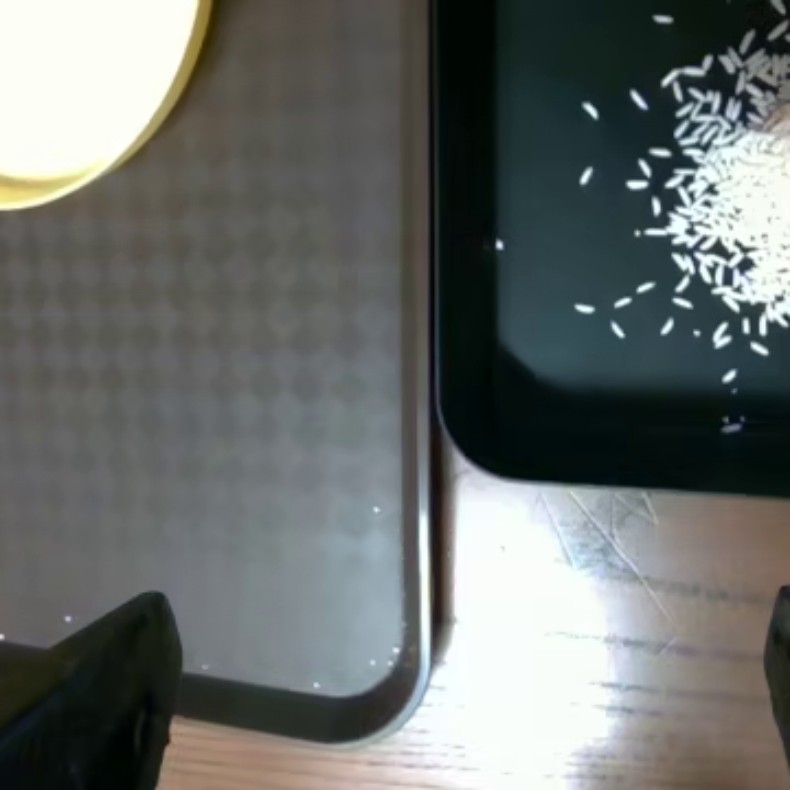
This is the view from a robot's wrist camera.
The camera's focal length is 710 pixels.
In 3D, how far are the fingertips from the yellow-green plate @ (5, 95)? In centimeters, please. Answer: 30.3 centimeters.
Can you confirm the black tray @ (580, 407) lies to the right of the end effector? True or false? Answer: True.
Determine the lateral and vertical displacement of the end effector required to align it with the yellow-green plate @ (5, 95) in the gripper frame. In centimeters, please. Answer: 18.3 centimeters to the left, 6.2 centimeters up.
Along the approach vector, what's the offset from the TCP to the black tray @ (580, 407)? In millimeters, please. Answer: 152 millimeters.
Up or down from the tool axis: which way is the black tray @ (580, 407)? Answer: Down.
